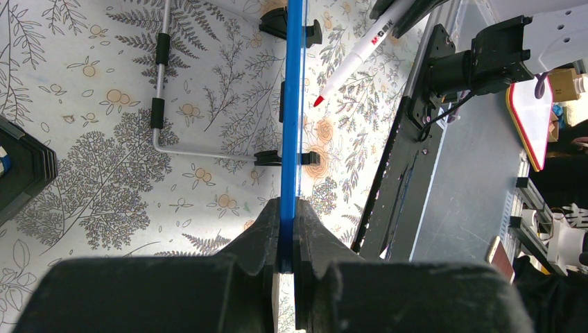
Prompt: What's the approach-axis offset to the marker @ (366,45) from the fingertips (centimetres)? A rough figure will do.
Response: Roughly 7cm

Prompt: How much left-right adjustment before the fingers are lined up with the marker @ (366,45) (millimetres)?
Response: 41mm right

